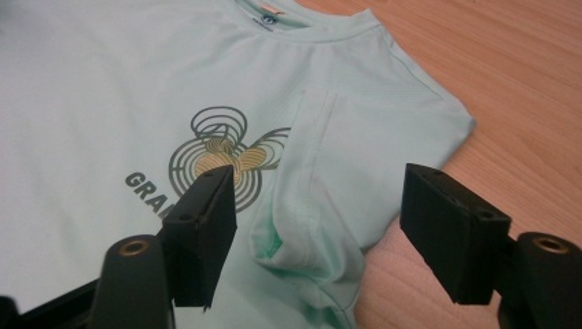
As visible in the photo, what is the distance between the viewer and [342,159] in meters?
0.165

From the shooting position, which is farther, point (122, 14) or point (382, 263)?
point (122, 14)

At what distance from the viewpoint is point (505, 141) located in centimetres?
18.0

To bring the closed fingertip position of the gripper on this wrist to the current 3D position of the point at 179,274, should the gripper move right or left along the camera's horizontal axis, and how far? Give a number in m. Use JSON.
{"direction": "left", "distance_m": 0.034}

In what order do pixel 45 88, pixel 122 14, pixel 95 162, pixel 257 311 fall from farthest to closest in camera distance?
pixel 122 14 > pixel 45 88 > pixel 95 162 > pixel 257 311

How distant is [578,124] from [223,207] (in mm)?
231

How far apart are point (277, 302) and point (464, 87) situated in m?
0.180

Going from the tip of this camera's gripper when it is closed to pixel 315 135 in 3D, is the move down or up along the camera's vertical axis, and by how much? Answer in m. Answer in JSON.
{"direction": "up", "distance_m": 0.023}

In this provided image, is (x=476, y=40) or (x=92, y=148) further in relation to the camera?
(x=476, y=40)

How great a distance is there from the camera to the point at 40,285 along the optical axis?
0.131 meters

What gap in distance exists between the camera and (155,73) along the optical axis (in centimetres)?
19.1

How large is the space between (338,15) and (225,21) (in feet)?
0.279

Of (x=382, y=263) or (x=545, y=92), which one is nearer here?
(x=382, y=263)

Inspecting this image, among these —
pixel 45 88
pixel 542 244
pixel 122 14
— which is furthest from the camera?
pixel 122 14

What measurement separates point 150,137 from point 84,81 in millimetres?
65

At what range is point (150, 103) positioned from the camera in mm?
180

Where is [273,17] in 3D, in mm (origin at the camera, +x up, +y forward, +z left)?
(109, 219, 12)

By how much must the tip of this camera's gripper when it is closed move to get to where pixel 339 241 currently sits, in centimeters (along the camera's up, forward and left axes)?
(-3.0, 2.7, -1.4)

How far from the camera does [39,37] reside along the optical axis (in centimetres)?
20.4

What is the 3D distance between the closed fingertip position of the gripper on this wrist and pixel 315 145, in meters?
0.059

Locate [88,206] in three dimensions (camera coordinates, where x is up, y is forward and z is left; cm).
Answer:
(-2.1, 14.8, 10.1)

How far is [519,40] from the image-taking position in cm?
22.4

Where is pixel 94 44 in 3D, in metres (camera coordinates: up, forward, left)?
(0.082, 0.202, 0.134)

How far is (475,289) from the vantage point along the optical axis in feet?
0.230

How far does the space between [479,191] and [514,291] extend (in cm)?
11.7

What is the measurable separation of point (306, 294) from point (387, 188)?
68 millimetres

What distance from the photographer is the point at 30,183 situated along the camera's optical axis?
6.03 inches
